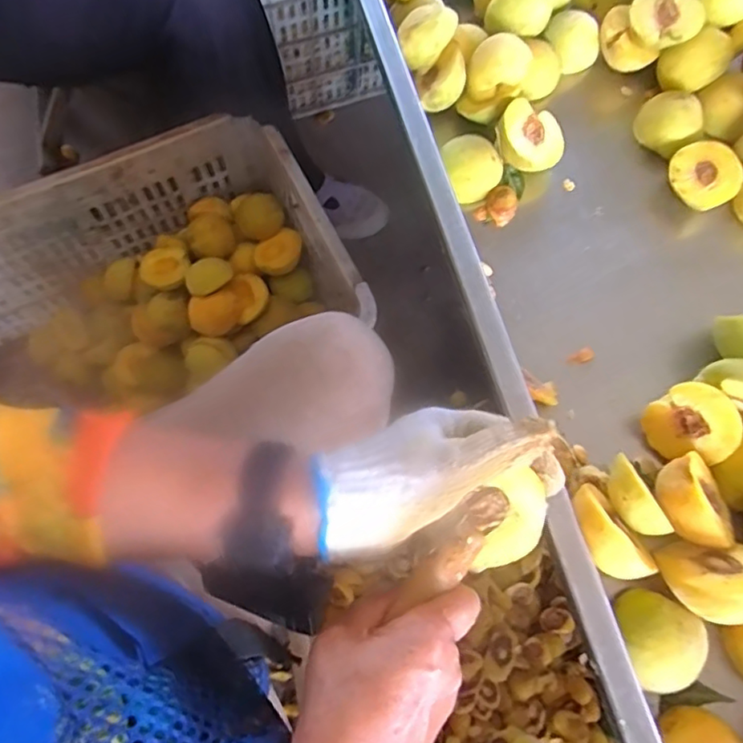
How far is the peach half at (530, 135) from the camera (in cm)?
50.8
